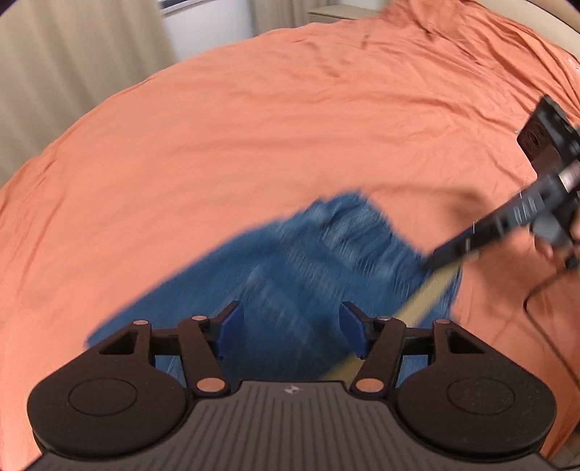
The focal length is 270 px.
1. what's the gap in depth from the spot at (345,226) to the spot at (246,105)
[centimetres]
19.3 cm
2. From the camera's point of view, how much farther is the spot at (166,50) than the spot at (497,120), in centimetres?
51.9 cm
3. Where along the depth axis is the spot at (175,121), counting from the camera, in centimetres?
44.6 cm
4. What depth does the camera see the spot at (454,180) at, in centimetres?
31.7 cm
